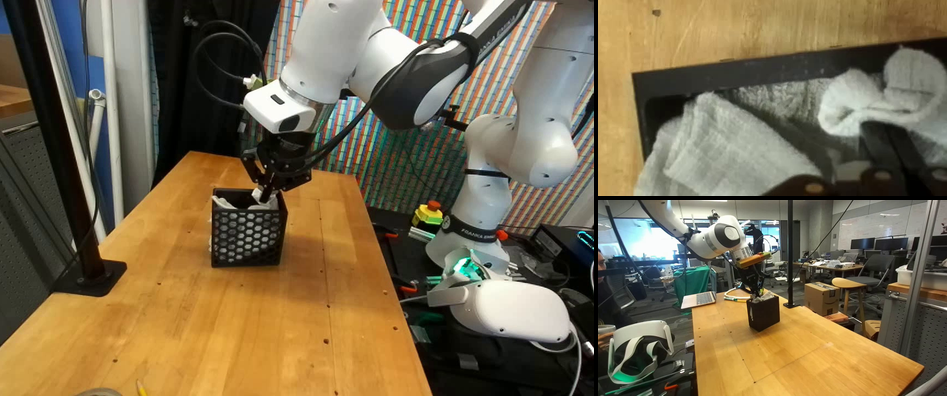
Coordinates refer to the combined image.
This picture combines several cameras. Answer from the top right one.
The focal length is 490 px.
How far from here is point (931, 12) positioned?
0.937 ft

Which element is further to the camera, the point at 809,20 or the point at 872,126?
the point at 809,20

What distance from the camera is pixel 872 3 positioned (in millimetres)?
294

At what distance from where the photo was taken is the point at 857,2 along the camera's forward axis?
0.295 metres

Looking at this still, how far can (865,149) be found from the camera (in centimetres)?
15.3

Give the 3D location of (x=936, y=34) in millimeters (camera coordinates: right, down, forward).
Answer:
(98, -38, 286)

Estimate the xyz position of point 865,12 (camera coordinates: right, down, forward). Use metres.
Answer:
(0.057, -0.052, 0.295)

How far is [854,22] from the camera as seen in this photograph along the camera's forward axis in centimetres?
29.7

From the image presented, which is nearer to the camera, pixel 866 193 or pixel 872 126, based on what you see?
pixel 866 193

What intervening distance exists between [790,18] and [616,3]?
0.397ft

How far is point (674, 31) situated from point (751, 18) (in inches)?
2.15

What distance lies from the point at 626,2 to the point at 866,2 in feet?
0.527

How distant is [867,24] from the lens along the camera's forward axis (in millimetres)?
296

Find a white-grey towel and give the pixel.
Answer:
(740, 150)

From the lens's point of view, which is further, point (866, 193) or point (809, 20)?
point (809, 20)

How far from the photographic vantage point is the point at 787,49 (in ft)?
1.017

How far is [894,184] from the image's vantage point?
12.3 cm
